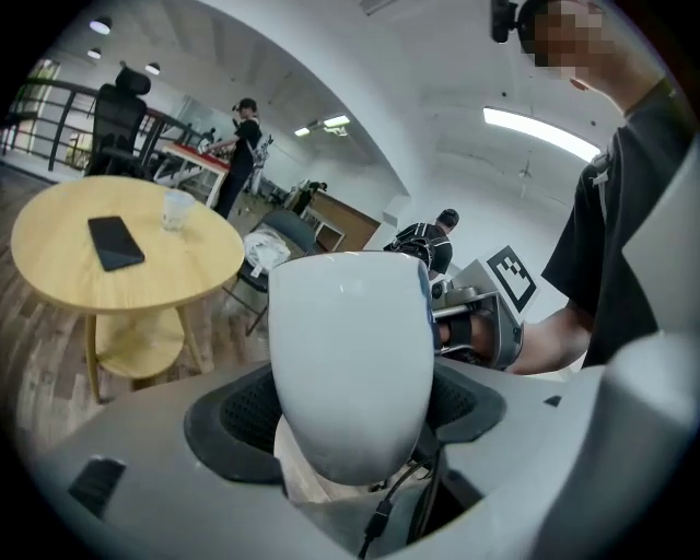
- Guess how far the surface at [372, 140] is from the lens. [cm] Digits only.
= 196.7
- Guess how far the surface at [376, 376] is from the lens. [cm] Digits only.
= 6.1
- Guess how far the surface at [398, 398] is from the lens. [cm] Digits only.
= 6.3
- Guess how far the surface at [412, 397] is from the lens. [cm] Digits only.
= 6.5
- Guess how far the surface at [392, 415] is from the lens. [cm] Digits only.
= 6.3
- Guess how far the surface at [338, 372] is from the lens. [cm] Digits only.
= 6.1
